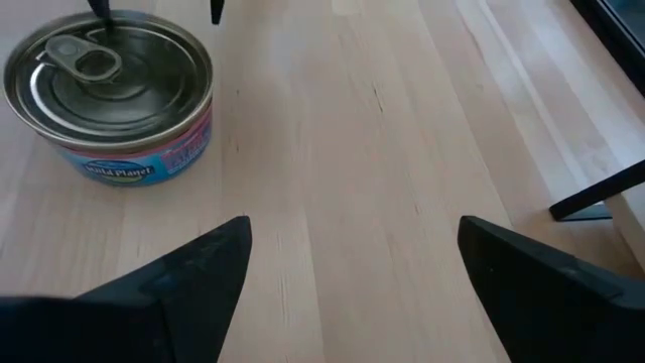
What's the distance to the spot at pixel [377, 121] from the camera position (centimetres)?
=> Approx. 23.6 centimetres.
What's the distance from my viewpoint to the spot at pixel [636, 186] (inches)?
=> Approx. 7.8 inches.
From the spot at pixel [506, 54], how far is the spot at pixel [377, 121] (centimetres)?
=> Approx. 18.3 centimetres.
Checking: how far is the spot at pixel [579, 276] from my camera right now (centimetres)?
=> Approx. 6.4 centimetres.
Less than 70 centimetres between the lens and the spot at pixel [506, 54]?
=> Yes.
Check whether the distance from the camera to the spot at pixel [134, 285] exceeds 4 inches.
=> No.
